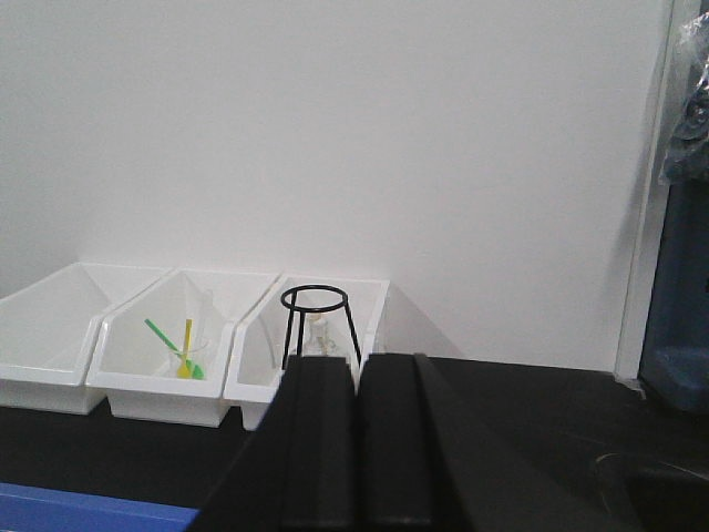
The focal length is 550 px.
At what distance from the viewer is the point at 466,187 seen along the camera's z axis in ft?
2.329

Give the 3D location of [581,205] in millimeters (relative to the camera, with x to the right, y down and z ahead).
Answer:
(290, -55, 695)

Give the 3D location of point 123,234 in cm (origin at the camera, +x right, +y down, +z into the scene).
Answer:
(-33.2, -2.1, 80.4)

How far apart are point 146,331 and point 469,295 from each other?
42.5cm

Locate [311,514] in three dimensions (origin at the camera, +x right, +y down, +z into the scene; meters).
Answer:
(-0.005, 0.033, 0.068)

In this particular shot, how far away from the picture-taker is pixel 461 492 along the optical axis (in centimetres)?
6.9

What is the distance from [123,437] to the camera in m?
0.600

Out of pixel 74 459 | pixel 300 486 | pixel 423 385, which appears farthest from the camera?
pixel 74 459

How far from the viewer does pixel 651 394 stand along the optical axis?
68.3cm

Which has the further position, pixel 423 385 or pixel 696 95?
pixel 696 95

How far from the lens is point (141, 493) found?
52.0 centimetres

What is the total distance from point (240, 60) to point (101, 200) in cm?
29.0

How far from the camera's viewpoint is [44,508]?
0.461 meters

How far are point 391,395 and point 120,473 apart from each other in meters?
0.541

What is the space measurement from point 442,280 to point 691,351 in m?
0.317

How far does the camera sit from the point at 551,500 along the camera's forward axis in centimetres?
6.9

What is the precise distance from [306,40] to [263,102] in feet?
0.315

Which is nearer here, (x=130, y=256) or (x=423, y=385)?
(x=423, y=385)

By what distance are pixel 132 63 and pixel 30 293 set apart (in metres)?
0.328

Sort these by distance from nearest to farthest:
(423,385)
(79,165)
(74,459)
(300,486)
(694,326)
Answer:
(300,486) → (423,385) → (74,459) → (694,326) → (79,165)

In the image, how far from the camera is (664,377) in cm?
66.4

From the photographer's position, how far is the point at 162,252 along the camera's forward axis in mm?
802

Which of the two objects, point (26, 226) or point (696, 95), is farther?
point (26, 226)
